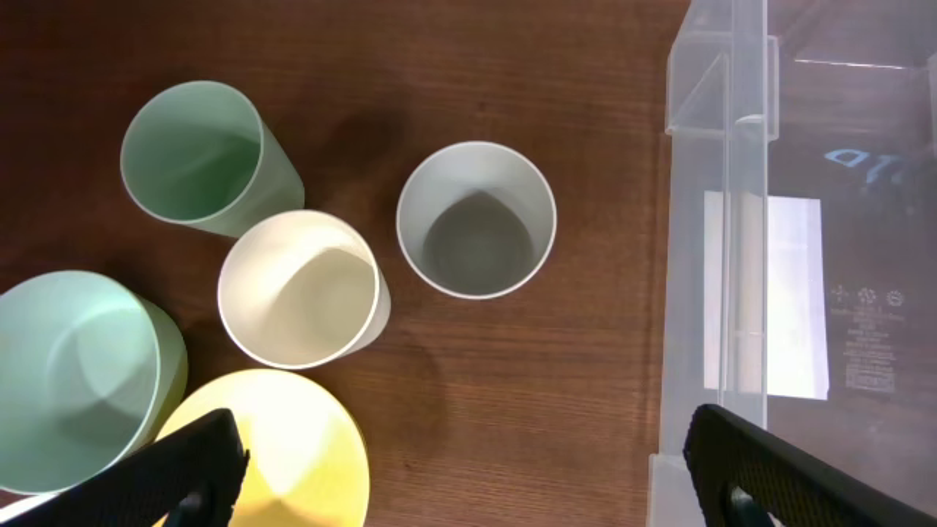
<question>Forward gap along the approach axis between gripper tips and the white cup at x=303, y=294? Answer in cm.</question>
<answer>19 centimeters</answer>
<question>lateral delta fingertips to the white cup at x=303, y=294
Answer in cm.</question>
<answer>left: 11 centimeters</answer>
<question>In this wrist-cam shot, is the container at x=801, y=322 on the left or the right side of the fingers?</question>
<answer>right</answer>
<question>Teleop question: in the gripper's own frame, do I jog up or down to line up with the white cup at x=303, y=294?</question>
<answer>down</answer>
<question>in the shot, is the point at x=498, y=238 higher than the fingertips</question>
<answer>yes</answer>
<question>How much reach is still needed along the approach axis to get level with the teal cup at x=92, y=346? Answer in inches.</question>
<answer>7 inches</answer>
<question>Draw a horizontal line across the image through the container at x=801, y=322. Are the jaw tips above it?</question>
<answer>no</answer>
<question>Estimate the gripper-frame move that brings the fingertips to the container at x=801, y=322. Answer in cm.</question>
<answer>right: 20 centimeters, then down: 9 centimeters, then forward: 17 centimeters</answer>
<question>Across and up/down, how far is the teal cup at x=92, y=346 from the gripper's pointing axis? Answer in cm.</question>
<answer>left: 25 centimeters, then down: 11 centimeters</answer>
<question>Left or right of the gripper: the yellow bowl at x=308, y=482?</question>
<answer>left</answer>
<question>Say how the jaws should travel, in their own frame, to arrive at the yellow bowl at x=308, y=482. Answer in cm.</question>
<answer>left: 10 centimeters, then down: 17 centimeters, then forward: 13 centimeters</answer>
